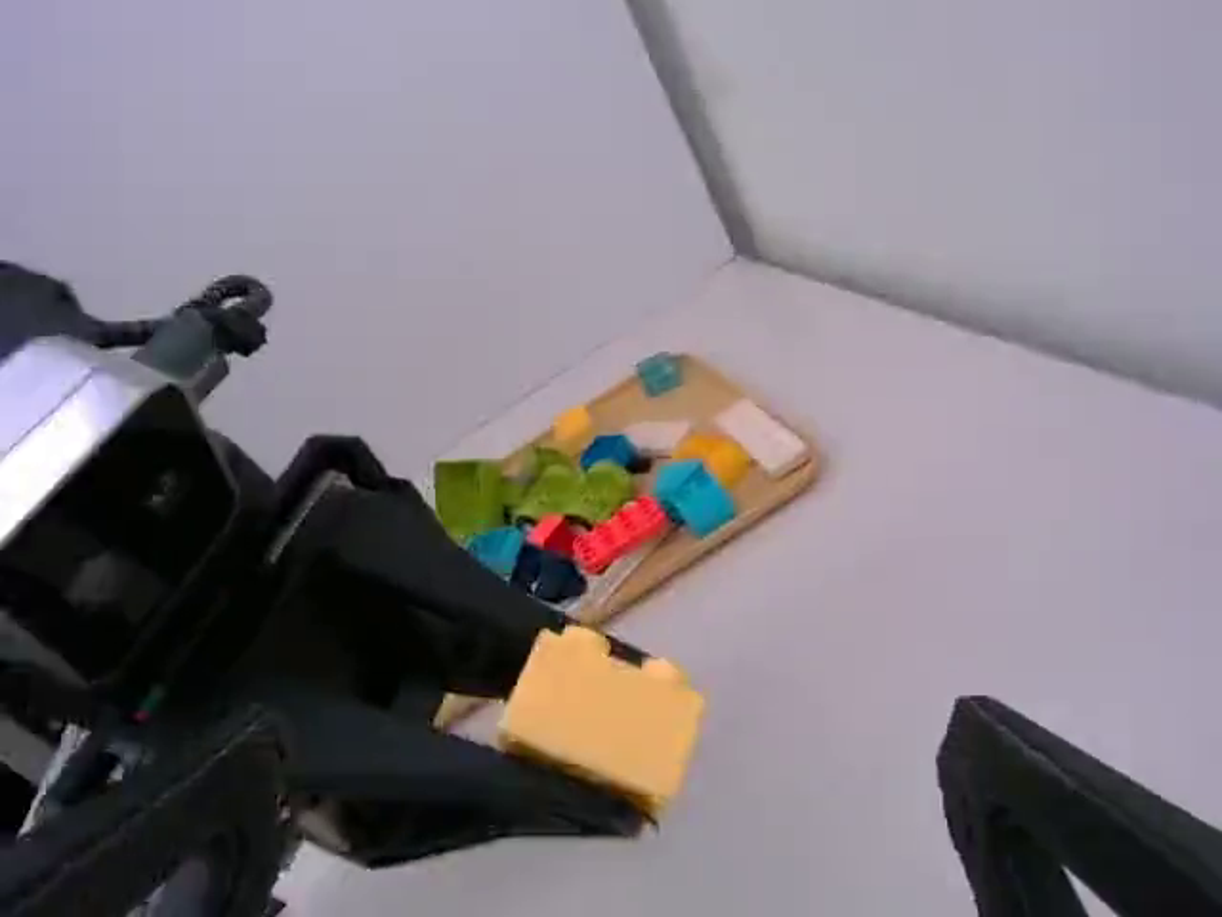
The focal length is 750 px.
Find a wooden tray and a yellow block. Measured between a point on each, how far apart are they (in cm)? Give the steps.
Wooden tray: at (713, 396), depth ≈ 63.5 cm
Yellow block: at (602, 715), depth ≈ 12.9 cm
Difference across the image ≈ 13.4 cm
Depth difference = 63.5 - 12.9 = 50.6 cm
Distance = sqrt(difference across the image^2 + depth difference^2) = sqrt(13.4^2 + 50.6^2) = 52.3 cm
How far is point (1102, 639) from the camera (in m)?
0.326
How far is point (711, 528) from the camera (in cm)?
48.6
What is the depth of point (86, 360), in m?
0.117
